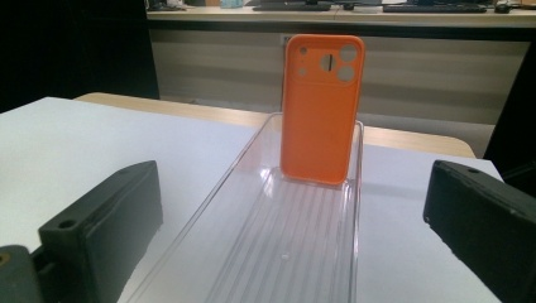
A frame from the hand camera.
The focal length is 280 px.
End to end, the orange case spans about 155 mm.
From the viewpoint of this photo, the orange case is 283 mm away.
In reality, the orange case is 75 mm wide.
